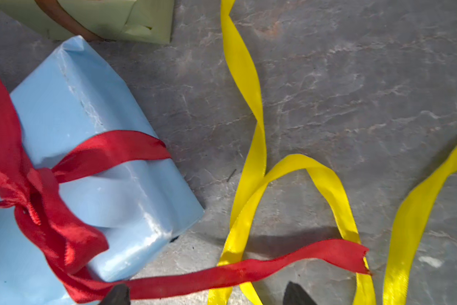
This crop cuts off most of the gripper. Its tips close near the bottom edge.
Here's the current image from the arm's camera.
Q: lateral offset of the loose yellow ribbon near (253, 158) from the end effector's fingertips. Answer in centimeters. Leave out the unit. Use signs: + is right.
3.9
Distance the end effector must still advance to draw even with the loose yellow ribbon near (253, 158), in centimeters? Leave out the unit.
11.9
